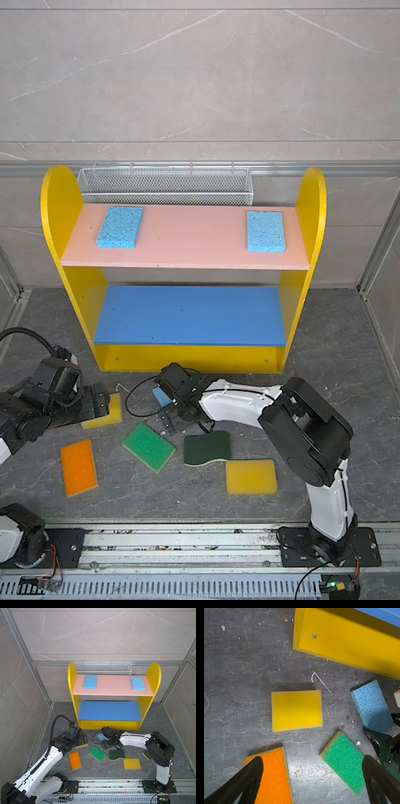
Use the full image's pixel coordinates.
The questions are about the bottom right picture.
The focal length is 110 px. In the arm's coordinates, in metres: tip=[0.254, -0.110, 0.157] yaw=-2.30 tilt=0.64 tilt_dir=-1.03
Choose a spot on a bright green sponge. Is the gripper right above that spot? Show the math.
Bright green sponge: at (343, 760)
Going straight down, the gripper lands at: (297, 736)
Offset right in the image ≈ 0.098 m
Offset up in the image ≈ -0.049 m
Image right, in the arm's axes = (cos(yaw), sin(yaw)) = (cos(-2.30), sin(-2.30)) = (-0.666, -0.746)
Image up, in the arm's axes = (-sin(yaw), cos(yaw)) = (0.746, -0.666)
Move = offset right × image right + offset up × image up = 0.098 × (-0.666, -0.746) + (-0.049) × (0.746, -0.666) = (-0.102, -0.040) m
Goal = tip + move = (0.254, -0.110) + (-0.102, -0.040) = (0.152, -0.150) m
Distance to move = √((-0.102)² + (-0.040)²) = 0.110 m
Lined up (within 0.02 m)? 0.110 ≥ 0.02, so no
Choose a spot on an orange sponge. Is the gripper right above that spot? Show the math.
Orange sponge: at (274, 776)
Going straight down, the gripper lands at: (297, 736)
Offset right in the image ≈ -0.043 m
Offset up in the image ≈ -0.064 m
Image right, in the arm's axes = (cos(yaw), sin(yaw)) = (cos(-2.30), sin(-2.30)) = (-0.666, -0.746)
Image up, in the arm's axes = (-sin(yaw), cos(yaw)) = (0.746, -0.666)
Move = offset right × image right + offset up × image up = -0.043 × (-0.666, -0.746) + (-0.064) × (0.746, -0.666) = (-0.019, 0.075) m
Goal = tip + move = (0.254, -0.110) + (-0.019, 0.075) = (0.235, -0.035) m
Distance to move = √((-0.019)² + 0.075²) = 0.077 m
Lined up (within 0.02 m)? 0.077 ≥ 0.02, so no
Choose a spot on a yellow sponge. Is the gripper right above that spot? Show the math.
Yellow sponge: at (296, 710)
Going straight down, the gripper lands at: (297, 736)
Offset right in the image ≈ -0.004 m
Offset up in the image ≈ 0.050 m
Image right, in the arm's axes = (cos(yaw), sin(yaw)) = (cos(-2.30), sin(-2.30)) = (-0.666, -0.746)
Image up, in the arm's axes = (-sin(yaw), cos(yaw)) = (0.746, -0.666)
Move = offset right × image right + offset up × image up = -0.004 × (-0.666, -0.746) + 0.050 × (0.746, -0.666) = (0.040, -0.030) m
Goal = tip + move = (0.254, -0.110) + (0.040, -0.030) = (0.294, -0.140) m
Distance to move = √(0.040² + (-0.030)²) = 0.050 m
Lined up (within 0.02 m)? 0.050 ≥ 0.02, so no
